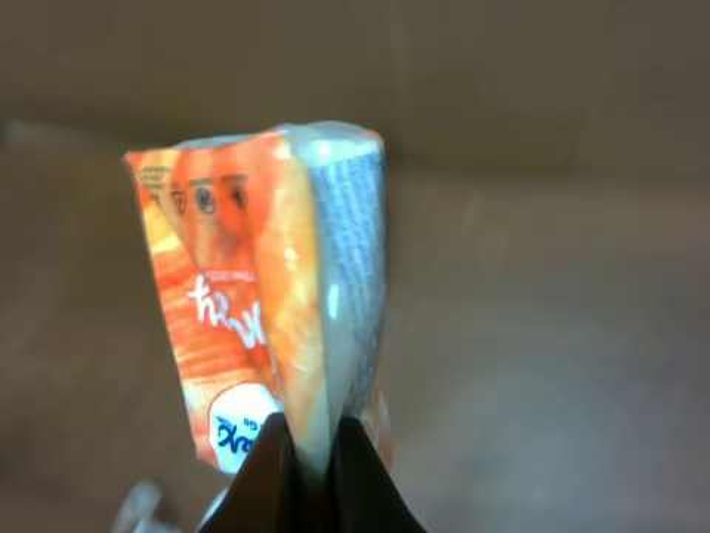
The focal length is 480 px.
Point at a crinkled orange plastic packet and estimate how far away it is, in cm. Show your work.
Pixel: (261, 202)
Edge pixels: (251, 135), (306, 471)
Size in pixels = √((306 - 251)² + (471 - 135)²) = 340 px
Physical size ≈ 5.8 cm
Distance from the camera = focal length · physical size / size in pixels = 480 · 5.8 / 340 = 8.2 cm
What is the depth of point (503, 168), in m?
0.448
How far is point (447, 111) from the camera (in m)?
0.405
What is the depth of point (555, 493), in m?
0.326
